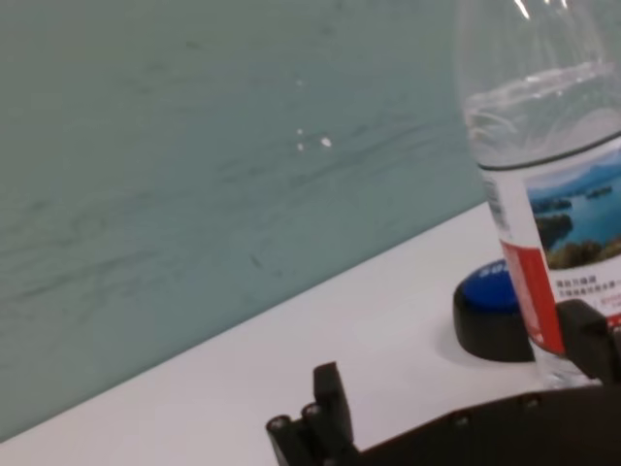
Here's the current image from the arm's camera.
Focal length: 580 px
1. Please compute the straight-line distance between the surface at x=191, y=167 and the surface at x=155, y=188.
~3.5 cm.
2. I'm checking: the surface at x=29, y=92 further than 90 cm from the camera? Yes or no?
No.
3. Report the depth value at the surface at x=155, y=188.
~49.3 cm.
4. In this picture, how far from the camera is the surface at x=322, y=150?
~54.8 cm.
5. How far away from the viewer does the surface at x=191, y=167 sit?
~50.2 cm.
